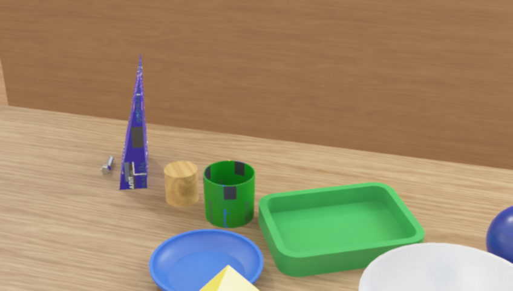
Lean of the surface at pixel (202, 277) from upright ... 90°
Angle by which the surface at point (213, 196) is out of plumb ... 1°
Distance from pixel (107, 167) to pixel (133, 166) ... 5 cm
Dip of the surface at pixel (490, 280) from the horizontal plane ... 64°
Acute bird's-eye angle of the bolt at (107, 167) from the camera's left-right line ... 86°
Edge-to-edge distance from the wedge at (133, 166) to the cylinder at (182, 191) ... 3 cm
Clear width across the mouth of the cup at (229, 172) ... 5 cm
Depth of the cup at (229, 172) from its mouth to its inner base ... 4 cm
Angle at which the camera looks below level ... 28°
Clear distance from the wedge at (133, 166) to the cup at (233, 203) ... 8 cm
